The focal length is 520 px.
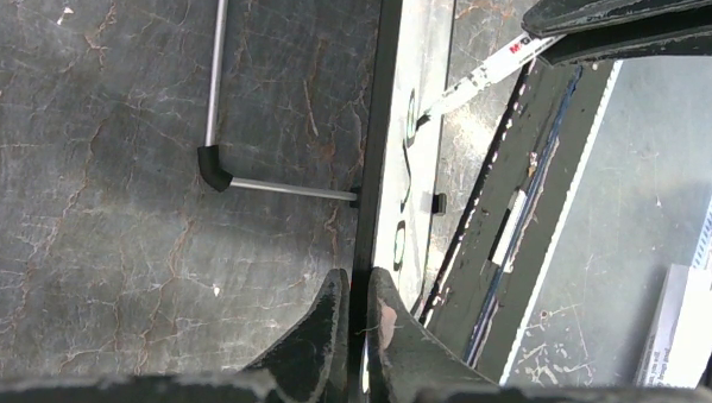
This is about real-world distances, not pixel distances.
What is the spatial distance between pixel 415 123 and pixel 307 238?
138 millimetres

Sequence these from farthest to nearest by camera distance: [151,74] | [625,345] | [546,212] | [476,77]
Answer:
[625,345] > [546,212] > [151,74] > [476,77]

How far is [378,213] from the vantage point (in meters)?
0.14

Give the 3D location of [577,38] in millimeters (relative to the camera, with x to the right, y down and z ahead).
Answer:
(81, -59, 187)

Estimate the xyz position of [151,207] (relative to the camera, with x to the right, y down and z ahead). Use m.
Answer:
(-0.102, 0.003, 0.259)

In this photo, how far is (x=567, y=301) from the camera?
50.8cm

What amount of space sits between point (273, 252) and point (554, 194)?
0.29 metres

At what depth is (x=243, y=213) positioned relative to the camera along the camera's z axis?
0.29 m

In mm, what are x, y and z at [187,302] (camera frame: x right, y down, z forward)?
(-90, 54, 273)

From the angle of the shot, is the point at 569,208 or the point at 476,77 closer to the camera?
the point at 476,77

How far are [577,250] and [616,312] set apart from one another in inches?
5.01

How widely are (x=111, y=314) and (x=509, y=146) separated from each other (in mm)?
325

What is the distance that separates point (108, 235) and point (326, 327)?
18.7 centimetres

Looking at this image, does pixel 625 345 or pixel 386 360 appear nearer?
pixel 386 360

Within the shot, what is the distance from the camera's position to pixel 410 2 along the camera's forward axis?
152mm

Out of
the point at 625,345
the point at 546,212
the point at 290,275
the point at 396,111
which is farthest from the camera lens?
the point at 625,345

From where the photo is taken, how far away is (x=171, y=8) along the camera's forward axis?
0.26 meters

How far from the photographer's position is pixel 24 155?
224 millimetres

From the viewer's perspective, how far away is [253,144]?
11.43 inches

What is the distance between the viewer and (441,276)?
39.5 cm

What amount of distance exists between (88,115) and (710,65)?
0.77 m

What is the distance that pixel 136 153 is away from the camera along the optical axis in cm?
25.2

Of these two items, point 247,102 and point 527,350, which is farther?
point 527,350
